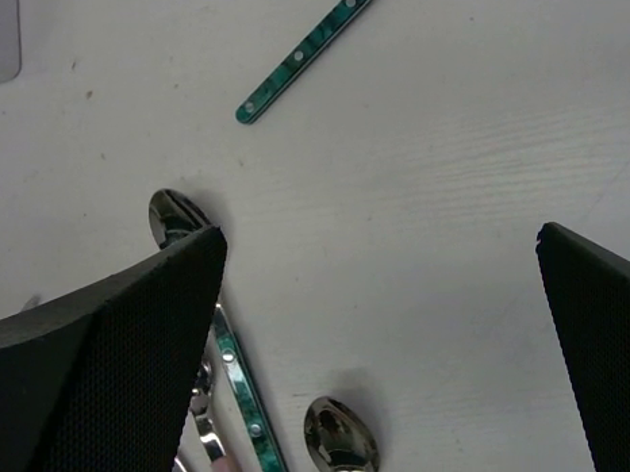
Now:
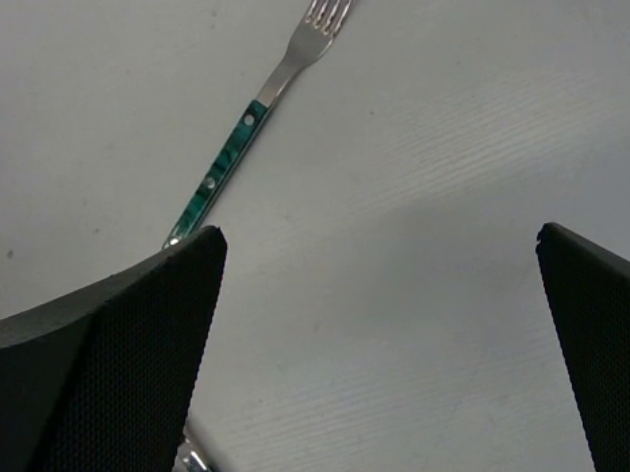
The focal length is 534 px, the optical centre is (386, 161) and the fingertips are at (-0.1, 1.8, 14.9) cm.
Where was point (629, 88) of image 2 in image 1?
out of view
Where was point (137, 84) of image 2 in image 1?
out of view
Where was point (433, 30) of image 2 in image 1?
out of view
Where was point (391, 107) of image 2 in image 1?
[493, 17]
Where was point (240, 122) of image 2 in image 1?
[341, 2]
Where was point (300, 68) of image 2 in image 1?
out of view
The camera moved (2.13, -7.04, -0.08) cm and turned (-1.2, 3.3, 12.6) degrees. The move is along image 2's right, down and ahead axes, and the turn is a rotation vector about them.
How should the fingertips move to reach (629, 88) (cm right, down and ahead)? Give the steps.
Same point in image 1: out of view, so can't triangulate
Depth by eye ≈ 29.5 cm
Right of the camera = (x - centre x) × depth / focal length = (629 - 386) × 29.5 / 534 = 13.4 cm
Down from the camera = (y - centre y) × depth / focal length = (88 - 161) × 29.5 / 534 = -4.0 cm
Offset = (right, down, depth) - fingertips = (13.4, -4.0, 29.5) - (-0.1, 1.8, 14.9) = (13.5, -5.8, 14.6) cm
If I closed now, would that point be between the fingertips? no
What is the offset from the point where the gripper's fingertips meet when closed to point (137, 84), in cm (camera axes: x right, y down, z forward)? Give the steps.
Same point in image 1: out of view, so can't triangulate
Depth by eye ≈ 35.1 cm
Right of the camera = (x - centre x) × depth / focal length = (137 - 386) × 35.1 / 534 = -16.4 cm
Down from the camera = (y - centre y) × depth / focal length = (84 - 161) × 35.1 / 534 = -5.1 cm
Offset = (right, down, depth) - fingertips = (-16.4, -5.1, 35.1) - (-0.1, 1.8, 14.9) = (-16.3, -6.9, 20.2) cm
If I closed now, would that point be between the fingertips? no
